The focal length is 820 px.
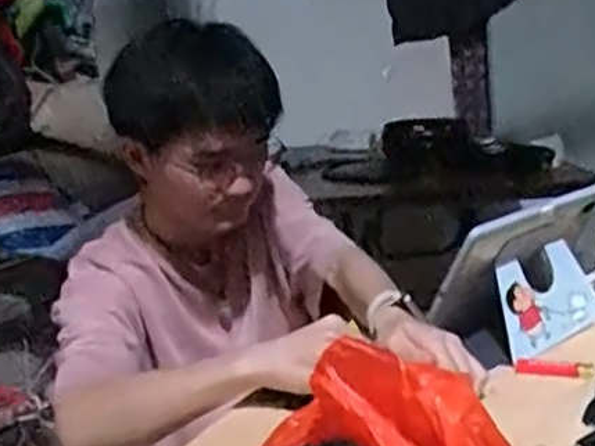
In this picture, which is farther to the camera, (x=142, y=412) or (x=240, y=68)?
(x=240, y=68)

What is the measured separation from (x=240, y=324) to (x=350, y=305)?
191mm

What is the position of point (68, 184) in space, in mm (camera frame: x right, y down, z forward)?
(-628, -103, 2382)

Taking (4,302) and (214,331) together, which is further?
(4,302)

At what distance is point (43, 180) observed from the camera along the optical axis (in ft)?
7.762

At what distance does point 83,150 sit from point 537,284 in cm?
166.5

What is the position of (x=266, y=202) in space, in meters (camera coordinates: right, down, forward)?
(-0.037, -0.025, 1.048)

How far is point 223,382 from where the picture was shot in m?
0.798

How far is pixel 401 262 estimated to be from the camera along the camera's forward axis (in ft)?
8.091

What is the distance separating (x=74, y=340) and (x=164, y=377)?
0.670ft

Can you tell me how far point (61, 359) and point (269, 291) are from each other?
30.0 cm

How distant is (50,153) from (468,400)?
6.564 ft

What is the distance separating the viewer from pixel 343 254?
108.4 cm

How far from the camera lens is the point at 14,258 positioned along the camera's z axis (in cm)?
213.6

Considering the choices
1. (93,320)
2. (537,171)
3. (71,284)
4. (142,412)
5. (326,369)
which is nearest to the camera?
(326,369)

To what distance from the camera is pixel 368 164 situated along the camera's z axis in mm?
2440

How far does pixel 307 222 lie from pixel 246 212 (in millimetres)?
118

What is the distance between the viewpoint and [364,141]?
8.718 ft

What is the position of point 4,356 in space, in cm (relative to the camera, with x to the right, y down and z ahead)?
(-67.2, 31.2, 198.1)

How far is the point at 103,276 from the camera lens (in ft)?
3.518

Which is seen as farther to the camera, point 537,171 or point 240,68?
point 537,171

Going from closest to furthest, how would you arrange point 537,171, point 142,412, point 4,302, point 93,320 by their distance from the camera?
point 142,412
point 93,320
point 4,302
point 537,171

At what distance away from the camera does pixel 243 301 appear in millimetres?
1131
